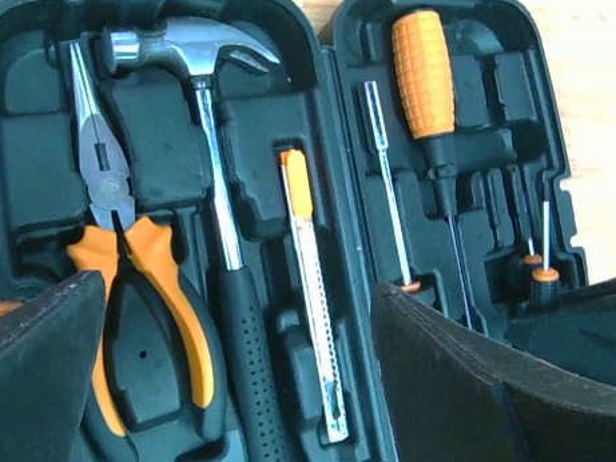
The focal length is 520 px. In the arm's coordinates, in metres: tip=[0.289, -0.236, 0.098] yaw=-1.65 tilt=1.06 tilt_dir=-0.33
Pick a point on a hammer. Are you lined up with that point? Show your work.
Hammer: pixel (203, 48)
Spot straight below the gripper: (175, 291)
Offset right in the image ≈ 0.007 m
Offset up in the image ≈ 0.100 m
Image right, in the arm's axes = (cos(yaw), sin(yaw)) = (cos(-1.65), sin(-1.65)) = (-0.079, -0.997)
Image up, in the arm's axes = (-sin(yaw), cos(yaw)) = (0.997, -0.079)
Move = offset right * image right + offset up * image up = 0.007 * (-0.079, -0.997) + 0.100 * (0.997, -0.079) = (0.099, -0.015) m
Goal = tip + move = (0.289, -0.236) + (0.099, -0.015) = (0.388, -0.251) m
Distance to move = sqrt(0.099^2 + (-0.015)^2) = 0.100 m
Lined up (within 0.02 m)? 0.100 >= 0.02, so no
